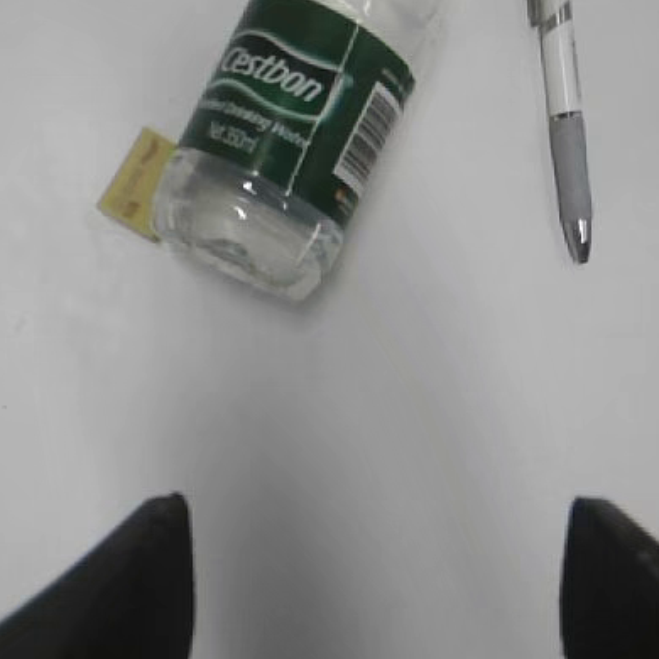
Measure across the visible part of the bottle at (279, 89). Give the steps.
Real span ≈ 5.5 cm
Opposite edges: (220, 62), (388, 138)
Apparent span = √((388 - 220)² + (138 - 62)²) = 184 px
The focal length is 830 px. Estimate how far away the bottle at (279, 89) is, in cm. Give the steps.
Distance from the camera = focal length · real span / apparent span = 830 · 5.5 / 184 = 24.8 cm
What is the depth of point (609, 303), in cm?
31.7
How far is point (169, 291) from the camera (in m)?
0.29
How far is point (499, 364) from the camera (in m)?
0.31
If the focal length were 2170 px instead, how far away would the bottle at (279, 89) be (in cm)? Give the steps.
Distance from the camera = focal length · real span / apparent span = 2170 · 5.5 / 184 = 64.9 cm
